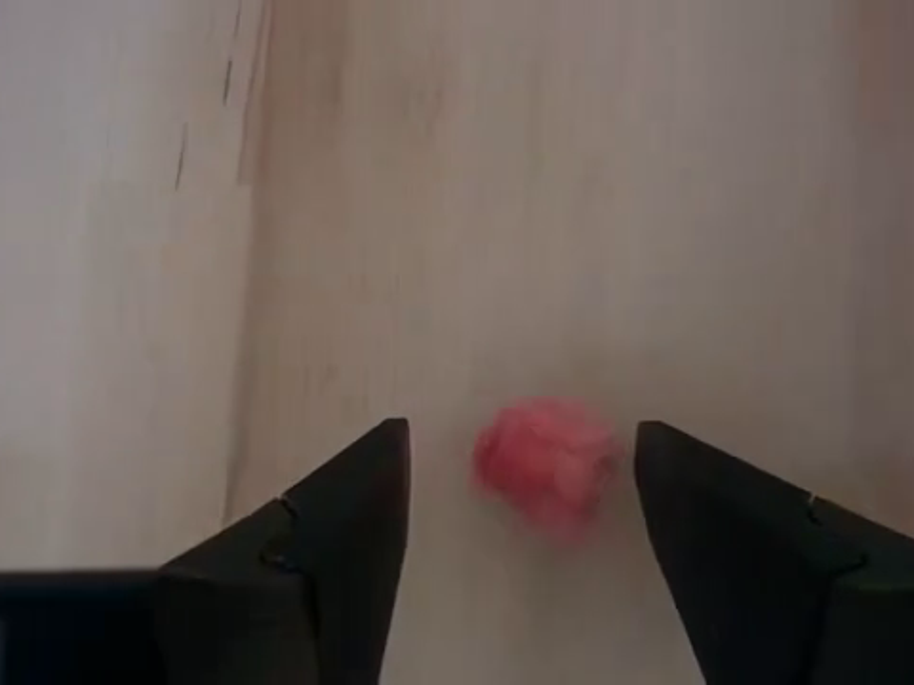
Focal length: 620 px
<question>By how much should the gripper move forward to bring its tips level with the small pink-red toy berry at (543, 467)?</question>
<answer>1.0 cm</answer>
